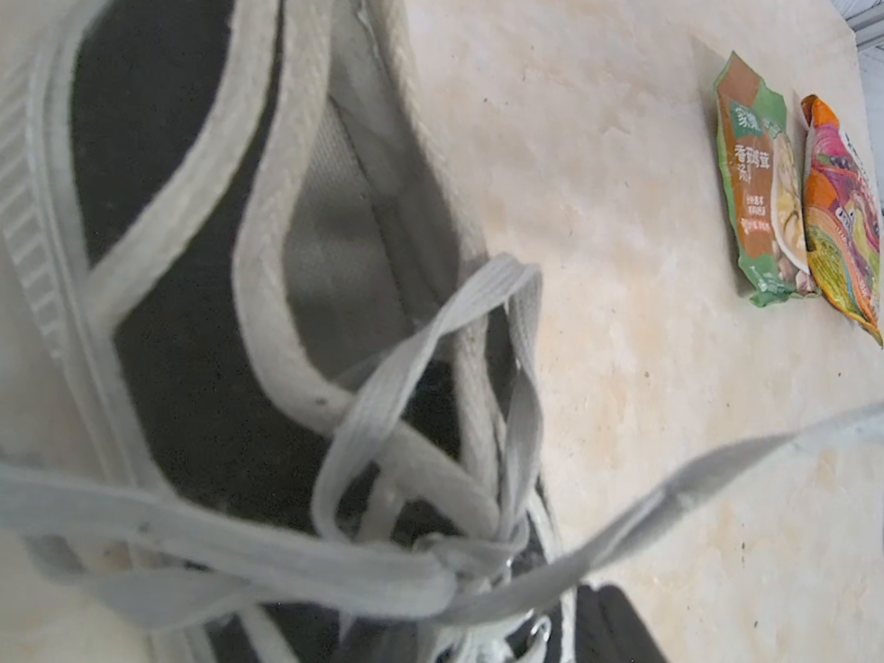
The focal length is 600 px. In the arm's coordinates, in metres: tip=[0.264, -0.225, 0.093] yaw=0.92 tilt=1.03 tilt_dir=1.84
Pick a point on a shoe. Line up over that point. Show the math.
Shoe: at (287, 325)
Going straight down, the gripper lands at: (481, 601)
Error right in the image ≈ -0.030 m
Error up in the image ≈ 0.038 m
Image right, in the arm's axes = (cos(yaw), sin(yaw)) = (cos(0.92), sin(0.92)) = (0.606, 0.796)
Image up, in the arm's axes = (-sin(yaw), cos(yaw)) = (-0.796, 0.606)
Move = error right · image right + error up · image up = -0.030 · (0.606, 0.796) + 0.038 · (-0.796, 0.606) = (-0.048, -0.001) m
New position = tip + move = (0.264, -0.225) + (-0.048, -0.001) = (0.216, -0.226) m
Length of the move = √((-0.048)² + (-0.001)²) = 0.048 m
Already lined up (within 0.02 m)? 0.048 ≥ 0.02, so no
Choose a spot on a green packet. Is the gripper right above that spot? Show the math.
Green packet: at (756, 149)
Going straight down, the gripper lands at: (481, 601)
Error right in the image ≈ 0.301 m
Error up in the image ≈ 0.193 m
Image right, in the arm's axes = (cos(yaw), sin(yaw)) = (cos(0.92), sin(0.92)) = (0.606, 0.796)
Image up, in the arm's axes = (-sin(yaw), cos(yaw)) = (-0.796, 0.606)
Move = error right · image right + error up · image up = 0.301 · (0.606, 0.796) + 0.193 · (-0.796, 0.606) = (0.029, 0.357) m
New position = tip + move = (0.264, -0.225) + (0.029, 0.357) = (0.293, 0.132) m
Length of the move = √(0.029² + 0.357²) = 0.358 m
Lined up (within 0.02 m)? 0.358 ≥ 0.02, so no
